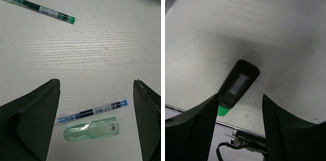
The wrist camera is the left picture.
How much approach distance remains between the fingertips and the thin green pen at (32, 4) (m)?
0.184 m
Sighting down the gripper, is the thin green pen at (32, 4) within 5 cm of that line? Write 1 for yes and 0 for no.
0
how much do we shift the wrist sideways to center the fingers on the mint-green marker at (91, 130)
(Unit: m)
0.012 m to the left
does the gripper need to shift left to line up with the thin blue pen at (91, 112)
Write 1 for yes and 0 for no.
1
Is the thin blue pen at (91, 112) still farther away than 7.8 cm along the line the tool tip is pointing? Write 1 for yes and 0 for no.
0
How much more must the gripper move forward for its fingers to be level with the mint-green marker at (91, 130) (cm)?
2.8 cm
